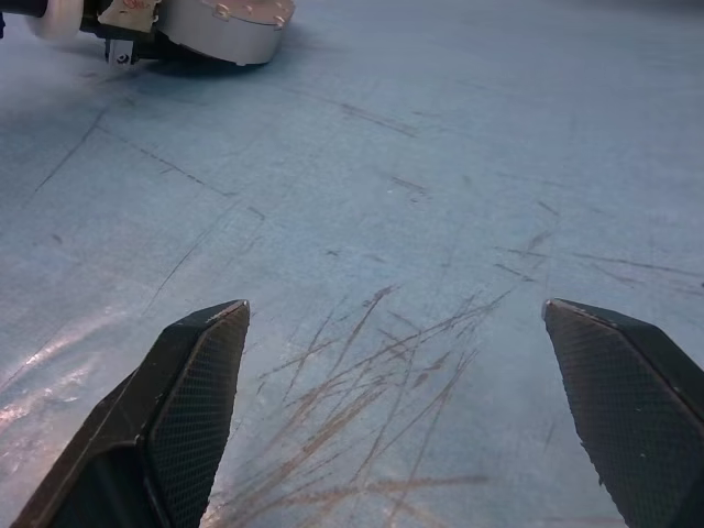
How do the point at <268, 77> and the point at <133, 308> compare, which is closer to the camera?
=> The point at <133, 308>.
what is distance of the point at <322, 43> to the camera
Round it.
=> Roughly 11 inches.
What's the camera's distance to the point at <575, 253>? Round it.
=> Roughly 7 inches.
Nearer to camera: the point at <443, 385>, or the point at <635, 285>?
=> The point at <443, 385>.
